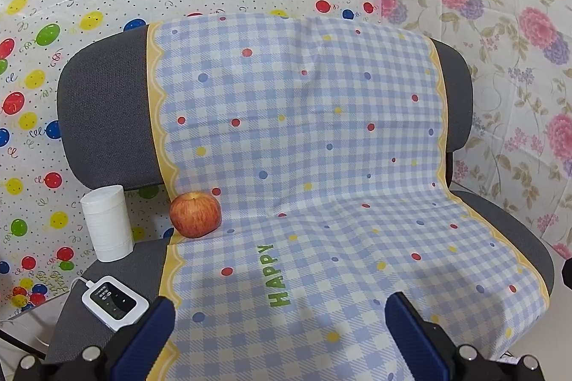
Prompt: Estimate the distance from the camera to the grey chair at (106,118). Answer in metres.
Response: 0.319

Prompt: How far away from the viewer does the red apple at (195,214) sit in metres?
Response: 0.377

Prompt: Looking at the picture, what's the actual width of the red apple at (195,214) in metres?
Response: 0.080

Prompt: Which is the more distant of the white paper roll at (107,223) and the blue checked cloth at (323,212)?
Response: blue checked cloth

